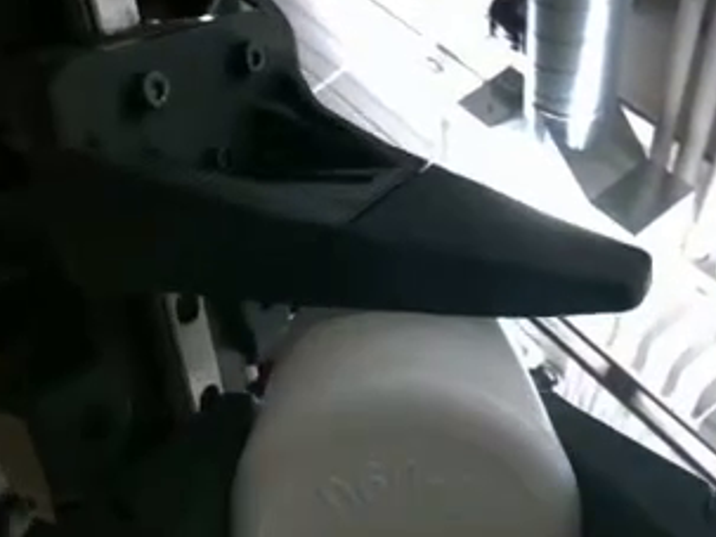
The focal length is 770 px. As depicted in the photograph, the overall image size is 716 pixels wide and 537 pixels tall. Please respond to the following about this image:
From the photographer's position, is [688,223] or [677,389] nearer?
[688,223]

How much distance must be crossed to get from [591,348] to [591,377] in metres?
0.136

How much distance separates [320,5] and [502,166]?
153.8 centimetres

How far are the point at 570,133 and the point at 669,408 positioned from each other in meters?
1.517

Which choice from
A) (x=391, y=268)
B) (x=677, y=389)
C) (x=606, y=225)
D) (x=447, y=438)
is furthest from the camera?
(x=677, y=389)

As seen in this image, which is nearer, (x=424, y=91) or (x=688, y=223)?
(x=688, y=223)

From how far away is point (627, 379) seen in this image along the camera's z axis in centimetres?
353.1

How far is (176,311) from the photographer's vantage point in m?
0.140

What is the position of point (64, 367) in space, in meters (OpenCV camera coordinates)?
(-0.053, 0.018, 0.136)

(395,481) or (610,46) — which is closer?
(395,481)

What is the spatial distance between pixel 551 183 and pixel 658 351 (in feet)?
3.667

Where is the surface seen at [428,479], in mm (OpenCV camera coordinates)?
(7, 22, 80)

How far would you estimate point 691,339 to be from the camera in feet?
11.163

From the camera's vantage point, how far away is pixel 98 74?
0.107 meters

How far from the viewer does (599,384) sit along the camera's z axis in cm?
363.8

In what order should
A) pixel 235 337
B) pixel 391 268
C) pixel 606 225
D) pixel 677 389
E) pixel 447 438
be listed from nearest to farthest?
pixel 447 438 < pixel 391 268 < pixel 235 337 < pixel 606 225 < pixel 677 389

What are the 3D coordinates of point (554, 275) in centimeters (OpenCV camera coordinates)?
(2.5, 0.1, 9.8)

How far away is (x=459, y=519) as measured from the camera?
80 millimetres

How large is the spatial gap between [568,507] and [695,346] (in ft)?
11.912

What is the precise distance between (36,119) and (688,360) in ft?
12.086

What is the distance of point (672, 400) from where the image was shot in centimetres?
354.5

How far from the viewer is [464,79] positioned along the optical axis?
344.4 cm

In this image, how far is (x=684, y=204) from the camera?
3.070m
